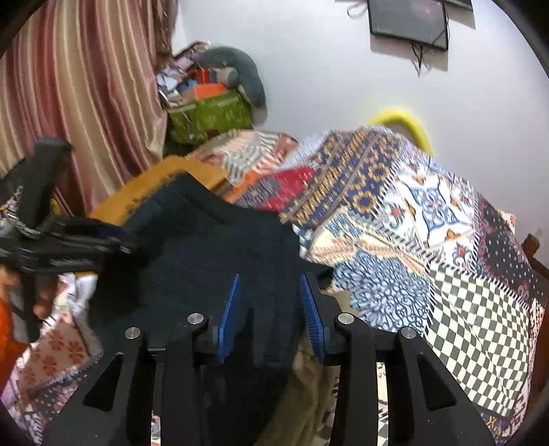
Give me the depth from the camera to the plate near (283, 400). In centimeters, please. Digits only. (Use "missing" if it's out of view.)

missing

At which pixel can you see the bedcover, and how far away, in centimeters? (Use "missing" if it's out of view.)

(429, 223), 28.8 centimeters

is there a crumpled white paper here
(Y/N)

N

